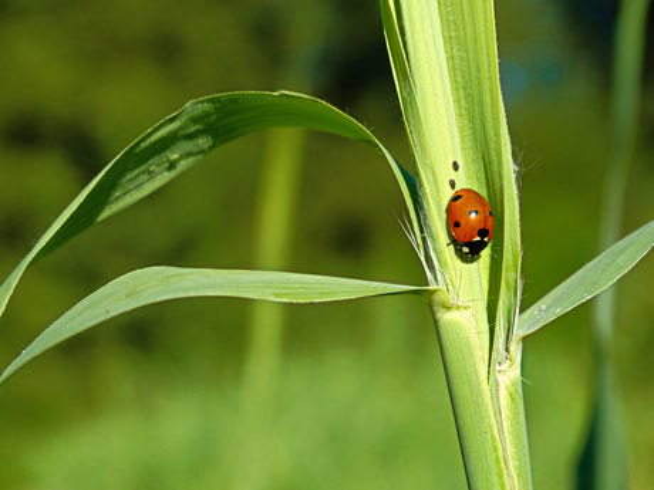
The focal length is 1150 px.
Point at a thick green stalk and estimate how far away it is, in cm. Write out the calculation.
Position in the image: (471, 396)
Edge pixels: (444, 293), (494, 487)
Apparent size = √((494 - 444)² + (487 - 293)²) = 200 px
Actual size ≈ 2.1 cm
Distance from the camera = focal length × actual size / apparent size = 1150 × 2.1 / 200 = 12.1 cm
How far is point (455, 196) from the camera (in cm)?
12.7
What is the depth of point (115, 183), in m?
0.13
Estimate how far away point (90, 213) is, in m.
0.13
